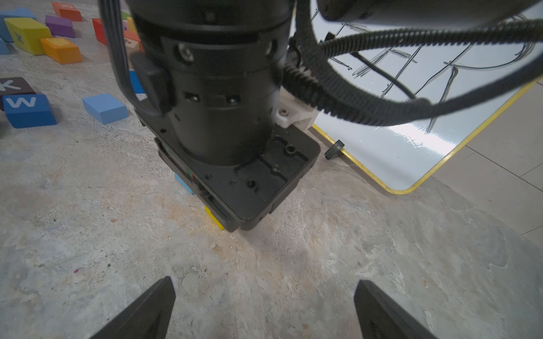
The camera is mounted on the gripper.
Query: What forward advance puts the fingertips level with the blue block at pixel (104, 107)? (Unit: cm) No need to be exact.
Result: 17 centimetres ahead.
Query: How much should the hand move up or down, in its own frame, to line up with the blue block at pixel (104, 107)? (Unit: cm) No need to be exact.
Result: It's 6 centimetres up.
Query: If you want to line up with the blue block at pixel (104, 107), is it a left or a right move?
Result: My answer: left.
